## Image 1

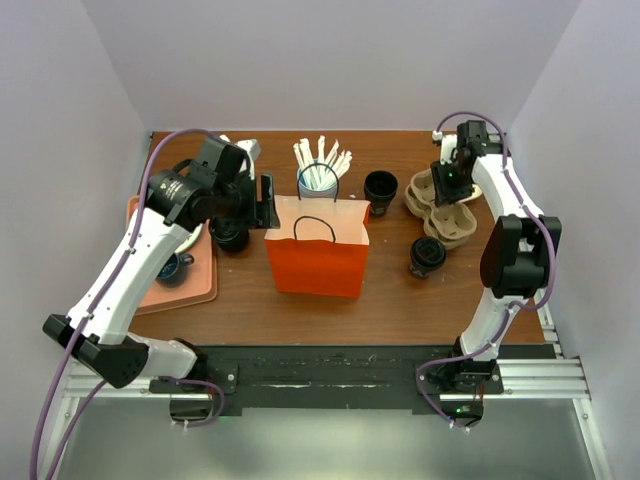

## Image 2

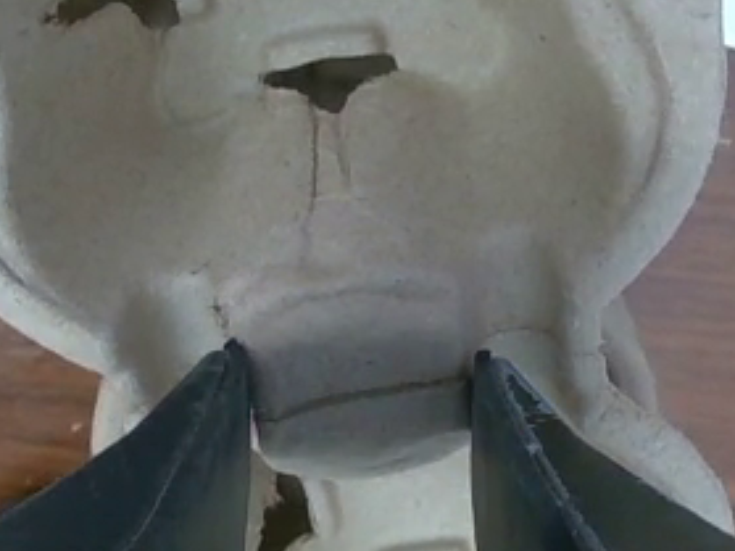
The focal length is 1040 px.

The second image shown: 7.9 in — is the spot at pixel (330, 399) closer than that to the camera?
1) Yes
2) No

1)

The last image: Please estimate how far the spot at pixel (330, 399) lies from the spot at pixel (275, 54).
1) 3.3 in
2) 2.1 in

2)

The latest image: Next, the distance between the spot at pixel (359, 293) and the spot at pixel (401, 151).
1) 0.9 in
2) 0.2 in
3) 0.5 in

1)

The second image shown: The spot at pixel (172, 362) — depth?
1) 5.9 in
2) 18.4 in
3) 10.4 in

1)

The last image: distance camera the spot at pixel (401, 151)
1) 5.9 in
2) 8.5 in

1)

